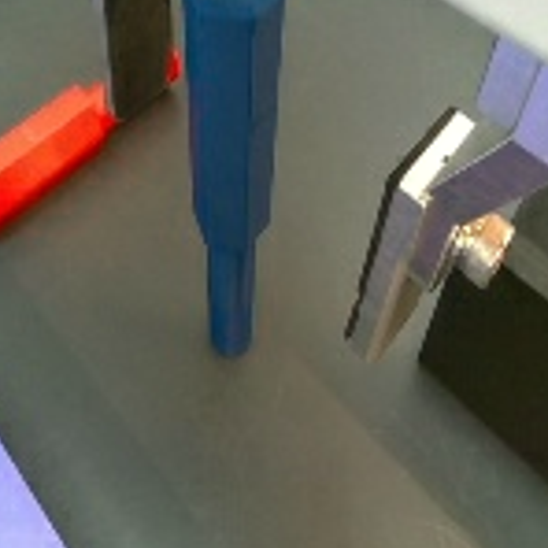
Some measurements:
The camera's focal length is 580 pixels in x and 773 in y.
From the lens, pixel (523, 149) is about 9.9 cm away.
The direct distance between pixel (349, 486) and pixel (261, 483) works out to 2.7 cm.
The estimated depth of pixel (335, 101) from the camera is 26.8 cm.
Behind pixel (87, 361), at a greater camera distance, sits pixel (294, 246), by 3.2 cm.
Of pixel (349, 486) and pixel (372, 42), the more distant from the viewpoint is pixel (372, 42).
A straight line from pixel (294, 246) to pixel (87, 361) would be 8.4 cm long.
